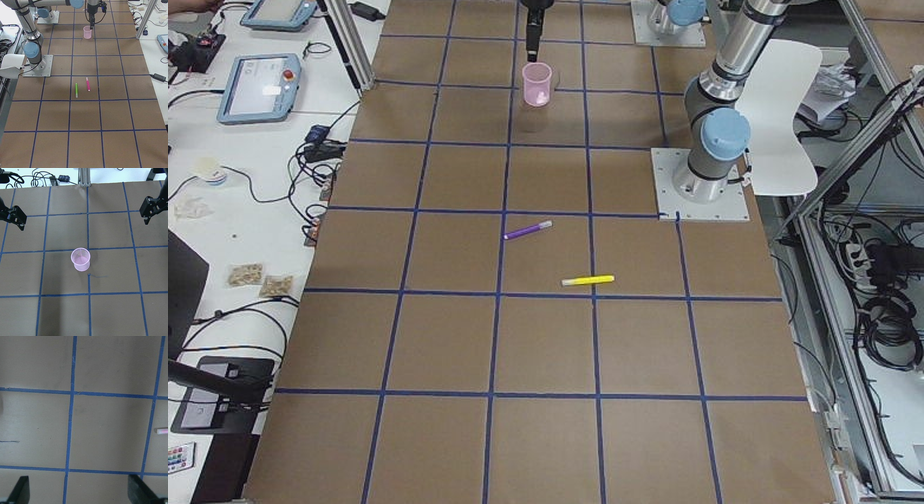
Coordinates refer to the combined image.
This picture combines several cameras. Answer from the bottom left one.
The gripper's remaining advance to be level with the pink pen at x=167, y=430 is 320 mm.
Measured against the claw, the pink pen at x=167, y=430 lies right.
